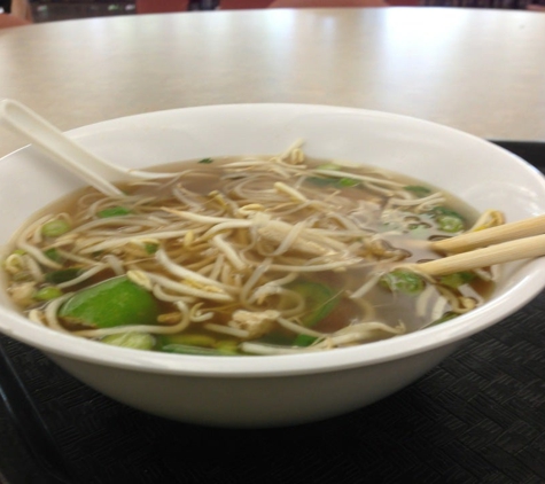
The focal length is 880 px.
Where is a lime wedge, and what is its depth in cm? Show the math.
Pixel: (110, 305)
Edge pixels: (59, 310), (156, 303)
Apparent size = √((156 - 59)² + (310 - 303)²) = 97 px
Physical size ≈ 4.0 cm
Distance = focal length · physical size / apparent size = 880 · 4.0 / 97 = 36.3 cm
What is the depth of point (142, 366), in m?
0.271
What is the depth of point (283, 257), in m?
0.422
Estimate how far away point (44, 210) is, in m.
0.440
